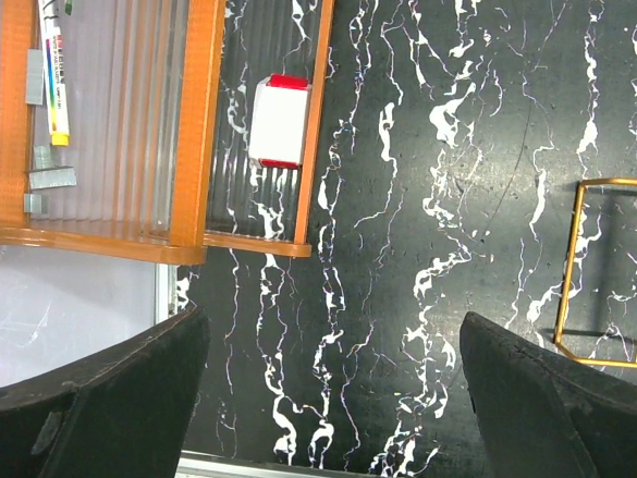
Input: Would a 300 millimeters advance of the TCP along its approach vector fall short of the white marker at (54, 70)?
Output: No
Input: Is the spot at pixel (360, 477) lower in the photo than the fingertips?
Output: Yes
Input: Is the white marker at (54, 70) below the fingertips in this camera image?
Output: No
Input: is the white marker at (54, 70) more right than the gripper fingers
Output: No
